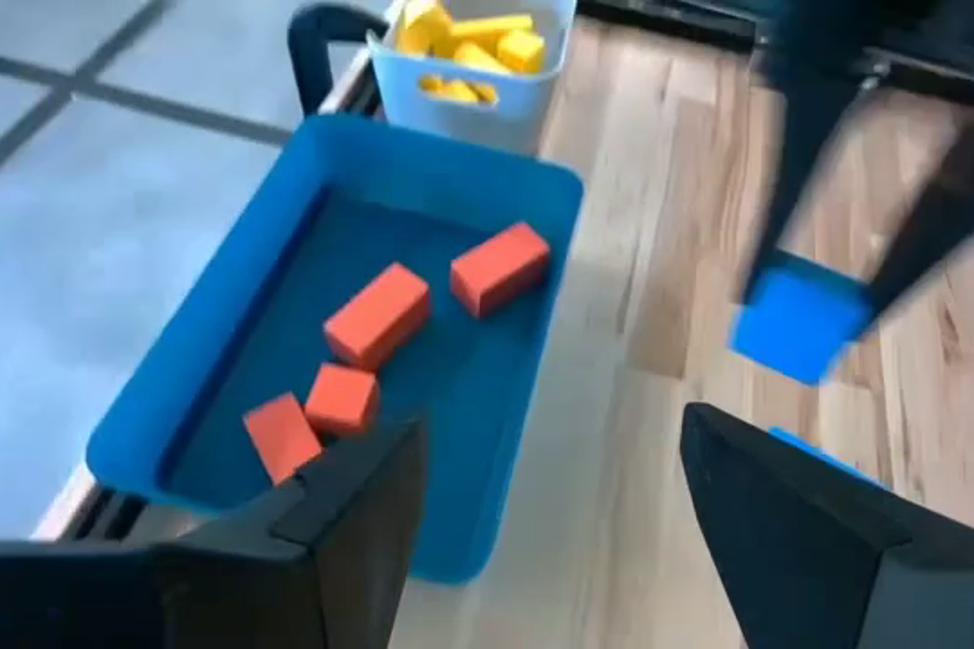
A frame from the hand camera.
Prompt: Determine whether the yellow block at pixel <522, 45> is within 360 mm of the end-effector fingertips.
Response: no

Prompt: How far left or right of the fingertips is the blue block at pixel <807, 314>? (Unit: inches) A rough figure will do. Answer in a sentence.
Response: The sideways correction needed to align the end effector with the blue block at pixel <807, 314> is 4 in right.

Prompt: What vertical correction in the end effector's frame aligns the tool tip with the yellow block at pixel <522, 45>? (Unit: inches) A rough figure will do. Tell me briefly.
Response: Go 4 in up.

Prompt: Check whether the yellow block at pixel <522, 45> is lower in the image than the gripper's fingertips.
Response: No.

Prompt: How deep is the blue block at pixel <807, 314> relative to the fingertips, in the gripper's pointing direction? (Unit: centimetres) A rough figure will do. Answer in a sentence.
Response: In the pointing direction, the distance still to close between the jaws and the blue block at pixel <807, 314> is 9 cm.

